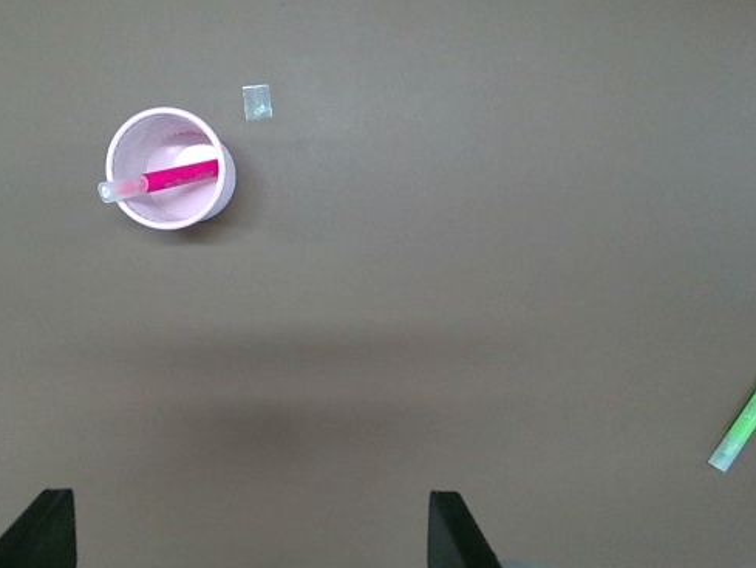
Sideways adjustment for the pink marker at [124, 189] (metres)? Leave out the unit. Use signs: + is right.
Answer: -0.118
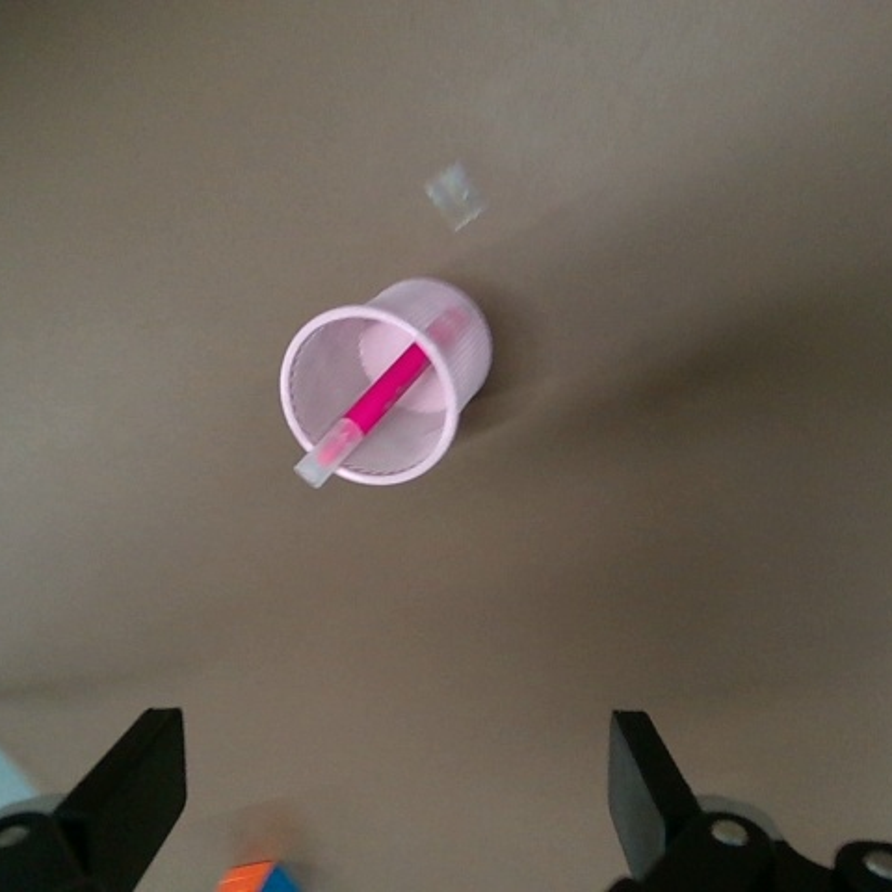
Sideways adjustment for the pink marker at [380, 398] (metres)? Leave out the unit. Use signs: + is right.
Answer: -0.022
